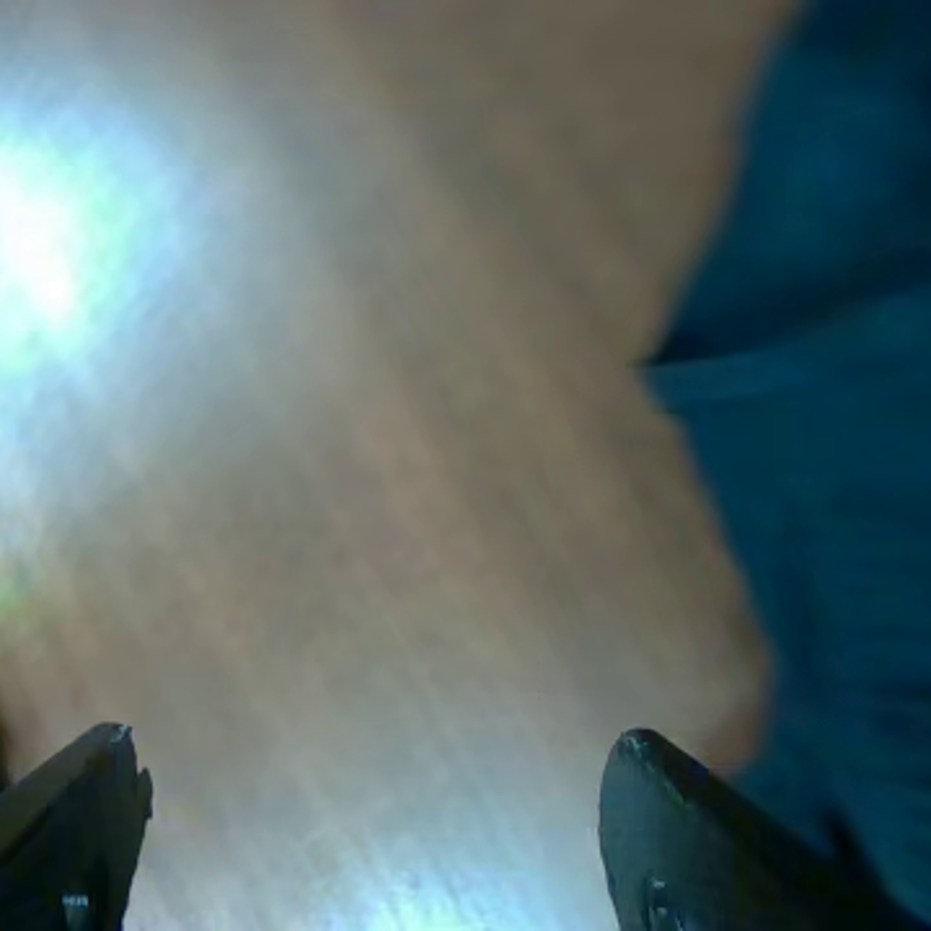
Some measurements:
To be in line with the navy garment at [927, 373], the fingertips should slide 10.9 centimetres to the right.
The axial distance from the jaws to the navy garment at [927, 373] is 8.5 centimetres.
